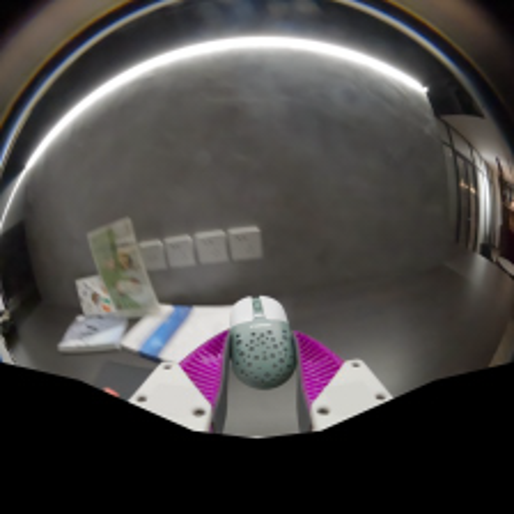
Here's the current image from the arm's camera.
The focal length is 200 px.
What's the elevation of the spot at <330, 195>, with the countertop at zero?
31.6 cm

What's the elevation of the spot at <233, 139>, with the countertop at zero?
50.3 cm

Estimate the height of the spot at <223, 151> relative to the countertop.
47.0 cm

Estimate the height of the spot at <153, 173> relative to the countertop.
44.5 cm

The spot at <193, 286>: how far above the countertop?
7.0 cm

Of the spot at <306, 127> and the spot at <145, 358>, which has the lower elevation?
The spot at <145, 358>

